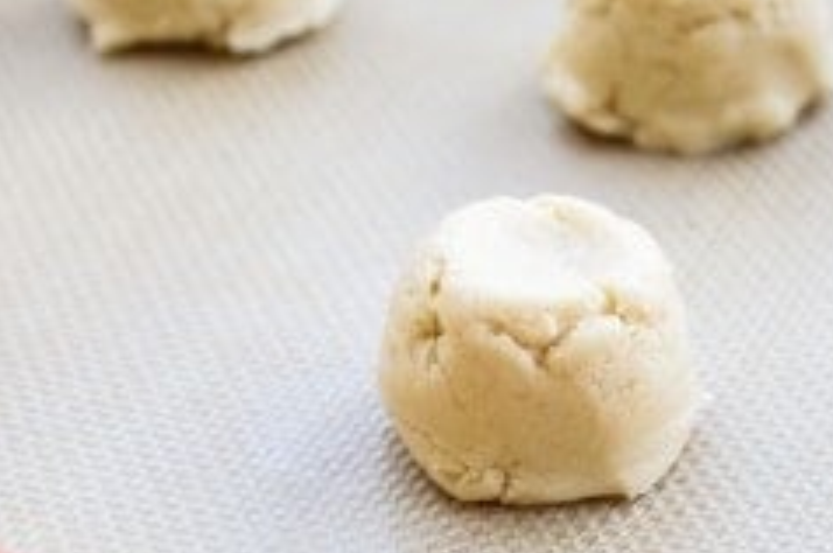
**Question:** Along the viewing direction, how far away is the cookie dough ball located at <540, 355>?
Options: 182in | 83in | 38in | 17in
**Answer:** 17in

